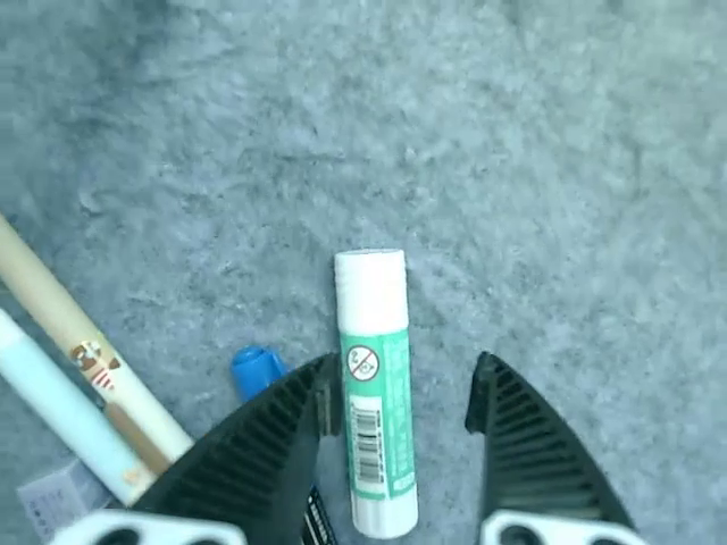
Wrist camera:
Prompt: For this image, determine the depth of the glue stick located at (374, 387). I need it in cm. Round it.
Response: About 14 cm from the camera.

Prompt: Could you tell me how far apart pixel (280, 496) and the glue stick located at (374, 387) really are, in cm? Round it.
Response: It's about 5 cm.

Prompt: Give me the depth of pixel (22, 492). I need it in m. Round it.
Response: Its depth is about 0.15 m.

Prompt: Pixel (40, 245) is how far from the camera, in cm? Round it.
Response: 15 cm.

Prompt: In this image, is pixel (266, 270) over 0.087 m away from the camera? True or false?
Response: true

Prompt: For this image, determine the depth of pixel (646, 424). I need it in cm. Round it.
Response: I'd say 16 cm.

